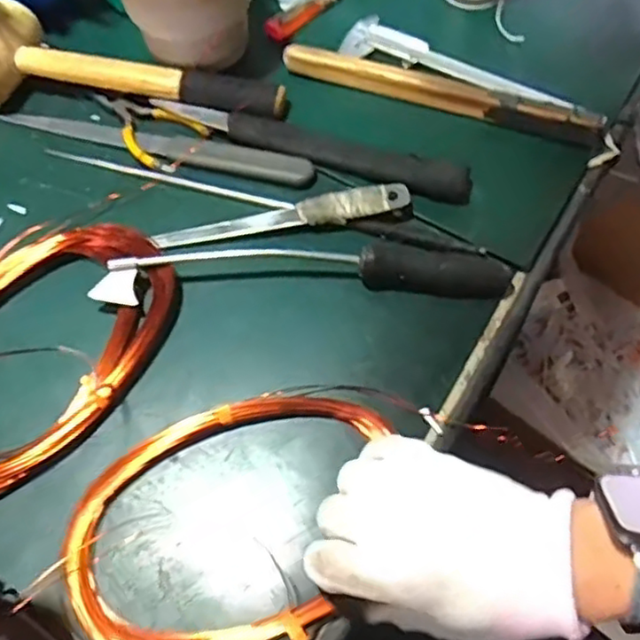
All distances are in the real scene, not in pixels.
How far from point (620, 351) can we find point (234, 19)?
0.773 metres

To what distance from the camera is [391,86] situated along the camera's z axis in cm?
55.2

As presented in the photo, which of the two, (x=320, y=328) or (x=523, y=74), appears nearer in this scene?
(x=320, y=328)

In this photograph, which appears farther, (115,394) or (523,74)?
(523,74)

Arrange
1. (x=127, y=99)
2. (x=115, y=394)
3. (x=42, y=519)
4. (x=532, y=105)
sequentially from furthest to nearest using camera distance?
(x=127, y=99)
(x=532, y=105)
(x=115, y=394)
(x=42, y=519)

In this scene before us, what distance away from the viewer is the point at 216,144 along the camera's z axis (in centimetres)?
53.5

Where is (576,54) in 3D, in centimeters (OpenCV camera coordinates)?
(22.3, -23.1, 57.5)

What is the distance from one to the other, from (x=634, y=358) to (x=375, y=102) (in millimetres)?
677

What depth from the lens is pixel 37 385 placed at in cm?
44.8

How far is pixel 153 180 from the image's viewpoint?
1.733 feet

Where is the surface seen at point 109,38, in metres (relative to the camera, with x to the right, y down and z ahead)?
(-0.201, -0.268, 0.630)

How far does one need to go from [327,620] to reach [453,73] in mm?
431

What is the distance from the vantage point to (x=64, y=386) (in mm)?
451

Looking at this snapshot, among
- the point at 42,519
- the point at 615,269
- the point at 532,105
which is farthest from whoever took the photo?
the point at 615,269

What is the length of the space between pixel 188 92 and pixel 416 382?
307mm

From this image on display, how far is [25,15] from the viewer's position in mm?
577

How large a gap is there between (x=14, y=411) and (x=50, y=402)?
23 millimetres

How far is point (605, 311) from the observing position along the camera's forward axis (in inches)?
38.02

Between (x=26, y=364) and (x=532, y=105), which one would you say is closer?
(x=26, y=364)

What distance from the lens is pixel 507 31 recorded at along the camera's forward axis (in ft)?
1.954

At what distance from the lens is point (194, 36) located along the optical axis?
54.6 cm

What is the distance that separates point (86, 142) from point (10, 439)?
25.5cm

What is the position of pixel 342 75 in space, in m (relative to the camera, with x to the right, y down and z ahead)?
(0.019, -0.208, 0.562)
